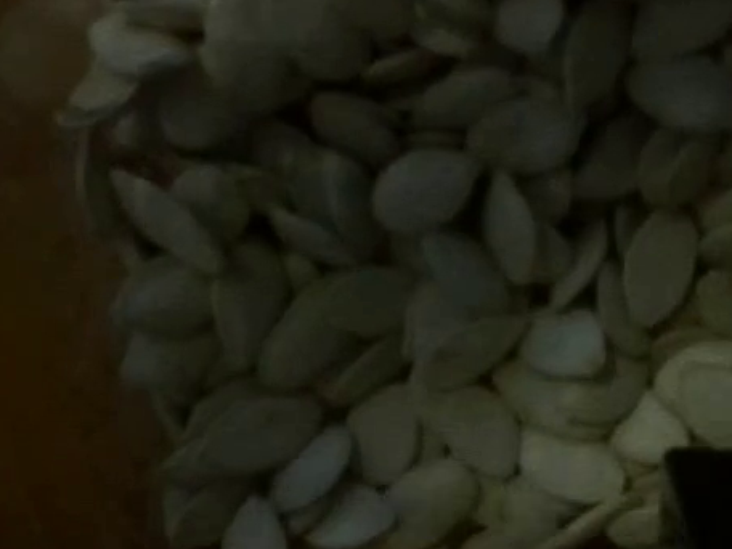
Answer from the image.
<question>What distance separates the spot at pixel (509, 7) from the camera?</question>
<answer>About 0.170 metres.</answer>
<question>Distance of the spot at pixel (26, 259) from the lens?</question>
<answer>About 0.193 metres.</answer>
<question>How far is the spot at pixel (182, 374) from the spot at pixel (418, 422)?</question>
<answer>About 0.039 metres.</answer>
<question>How far off is the spot at pixel (509, 7) from the spot at pixel (617, 331)?</question>
<answer>About 0.054 metres.</answer>
<question>What's the distance from my viewpoint to the spot at pixel (153, 392)?</question>
<answer>About 0.192 metres.</answer>
<question>What's the 3D distance the spot at pixel (153, 392) to the spot at pixel (26, 259)?</question>
<answer>About 0.028 metres.</answer>
